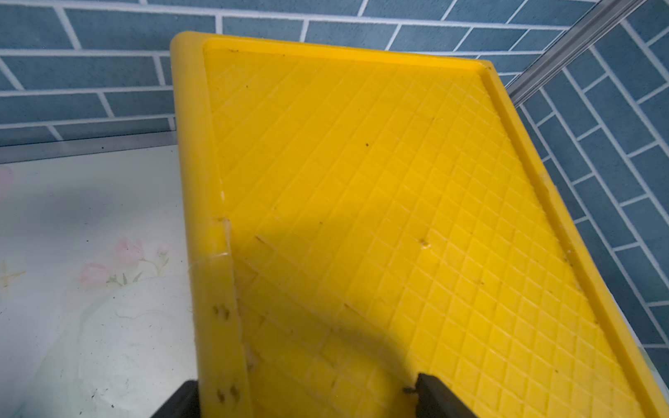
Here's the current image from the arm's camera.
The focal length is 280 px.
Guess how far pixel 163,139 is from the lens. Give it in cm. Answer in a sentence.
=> The depth of pixel 163,139 is 34.1 centimeters.
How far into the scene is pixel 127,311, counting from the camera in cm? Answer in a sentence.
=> In camera coordinates, pixel 127,311 has a depth of 25.0 centimeters.
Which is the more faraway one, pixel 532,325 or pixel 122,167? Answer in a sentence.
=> Between pixel 532,325 and pixel 122,167, the greater distance from the camera belongs to pixel 122,167.
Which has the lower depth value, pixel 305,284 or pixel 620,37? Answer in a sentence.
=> Between pixel 620,37 and pixel 305,284, the nearer to the camera turns out to be pixel 305,284.
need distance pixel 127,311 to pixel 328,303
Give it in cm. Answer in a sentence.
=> Measured point to point, pixel 127,311 and pixel 328,303 are 26.2 centimeters apart.
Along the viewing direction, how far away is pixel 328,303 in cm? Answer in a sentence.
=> The depth of pixel 328,303 is 9.5 centimeters.
